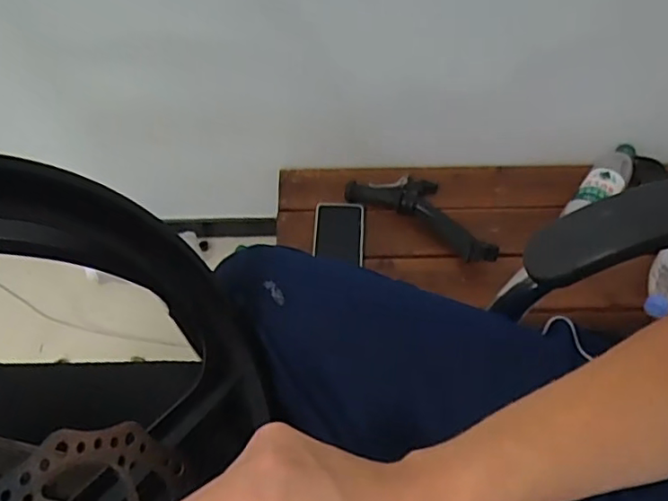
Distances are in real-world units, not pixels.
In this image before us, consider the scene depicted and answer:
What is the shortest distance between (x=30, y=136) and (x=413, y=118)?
2.103 ft

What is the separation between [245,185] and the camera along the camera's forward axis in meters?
1.083

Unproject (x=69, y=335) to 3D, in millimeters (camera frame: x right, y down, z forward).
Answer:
(-451, 145, 1005)

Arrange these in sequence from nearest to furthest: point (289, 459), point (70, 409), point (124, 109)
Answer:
point (289, 459) < point (70, 409) < point (124, 109)

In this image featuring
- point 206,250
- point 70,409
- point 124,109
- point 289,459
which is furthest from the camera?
point 206,250

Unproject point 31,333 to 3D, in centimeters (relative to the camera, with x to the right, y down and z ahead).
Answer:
(-51.3, 14.1, 100.1)

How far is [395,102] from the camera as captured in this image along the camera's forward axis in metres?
1.013

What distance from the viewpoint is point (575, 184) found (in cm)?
103.8

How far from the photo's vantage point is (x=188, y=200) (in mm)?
1083

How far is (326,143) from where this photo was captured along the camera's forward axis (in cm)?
106.7

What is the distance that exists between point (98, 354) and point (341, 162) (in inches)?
21.94

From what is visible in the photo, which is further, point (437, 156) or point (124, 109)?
point (437, 156)

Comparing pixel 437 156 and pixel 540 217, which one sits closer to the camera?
pixel 540 217

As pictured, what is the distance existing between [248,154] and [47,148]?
1.072 feet

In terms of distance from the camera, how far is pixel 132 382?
0.531m

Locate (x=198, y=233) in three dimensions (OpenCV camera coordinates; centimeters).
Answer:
(-26.2, -3.2, 114.4)

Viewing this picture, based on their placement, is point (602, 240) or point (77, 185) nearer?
point (77, 185)

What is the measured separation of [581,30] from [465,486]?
0.806 metres

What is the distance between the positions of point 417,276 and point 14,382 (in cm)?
57.2

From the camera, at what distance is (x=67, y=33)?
827 mm

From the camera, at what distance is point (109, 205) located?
13.36 inches

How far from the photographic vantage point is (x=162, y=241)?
1.222ft

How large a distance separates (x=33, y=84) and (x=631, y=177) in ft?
3.133
